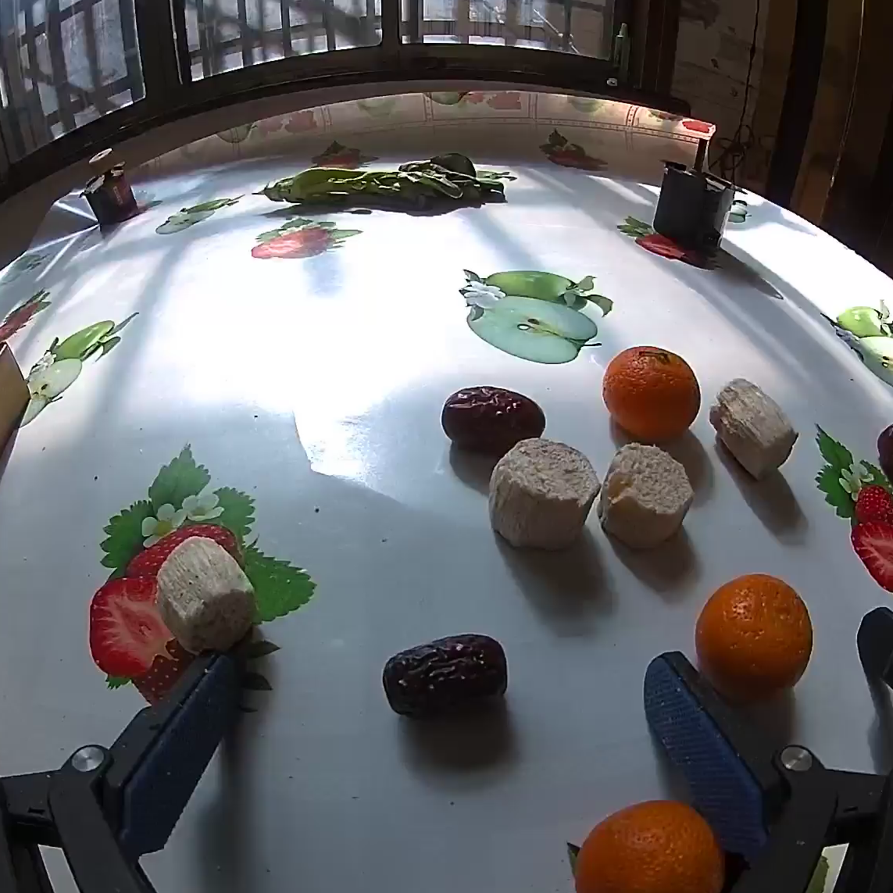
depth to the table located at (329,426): 16.2 centimetres
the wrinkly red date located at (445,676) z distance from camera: 9.6 centimetres
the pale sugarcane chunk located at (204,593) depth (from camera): 9.9 centimetres
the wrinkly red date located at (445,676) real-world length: 2.7 centimetres
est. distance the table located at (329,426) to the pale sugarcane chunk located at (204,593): 8.1 centimetres
